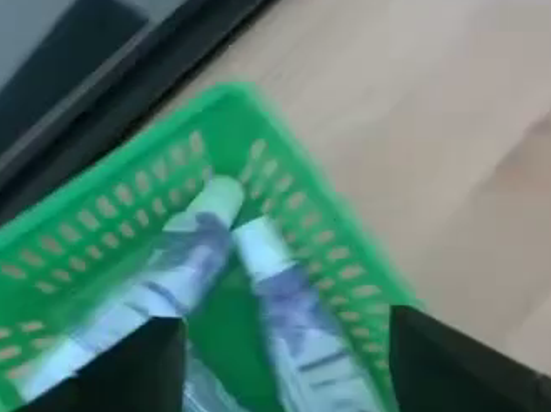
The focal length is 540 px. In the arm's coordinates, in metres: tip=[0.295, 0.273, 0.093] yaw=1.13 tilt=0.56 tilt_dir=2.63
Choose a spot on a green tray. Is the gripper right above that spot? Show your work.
Green tray: pixel (29, 286)
Spot straight below the gripper: (252, 335)
Error right in the image ~ -0.072 m
Error up in the image ~ 0.015 m
Image right, in the arm's axes = (cos(yaw), sin(yaw)) = (cos(1.13), sin(1.13)) = (0.427, 0.904)
Image up, in the arm's axes = (-sin(yaw), cos(yaw)) = (-0.904, 0.427)
Move = error right * image right + error up * image up = -0.072 * (0.427, 0.904) + 0.015 * (-0.904, 0.427) = (-0.044, -0.059) m
New position = tip + move = (0.295, 0.273) + (-0.044, -0.059) = (0.251, 0.214) m
Distance to move = sqrt((-0.044)**2 + (-0.059)**2) = 0.074 m
Lined up (within 0.02 m)? 0.074 >= 0.02, so no
